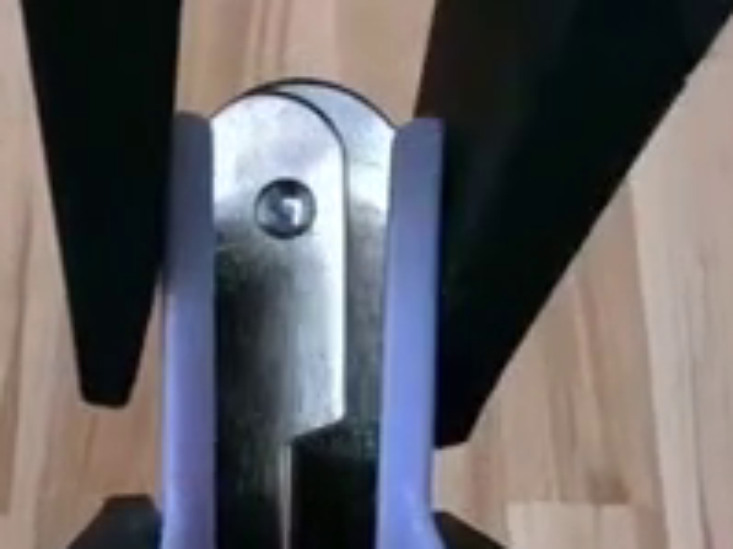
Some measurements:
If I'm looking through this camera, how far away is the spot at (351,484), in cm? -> Around 9.4 centimetres.
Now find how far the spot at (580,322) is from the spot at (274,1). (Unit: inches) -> About 5.4 inches, straight-line.
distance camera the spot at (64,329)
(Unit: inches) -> It's 12.8 inches away.
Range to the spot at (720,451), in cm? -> Roughly 35.4 centimetres from the viewpoint.
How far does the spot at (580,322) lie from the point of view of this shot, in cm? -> It's about 36.2 centimetres away.
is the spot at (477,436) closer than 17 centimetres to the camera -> No.
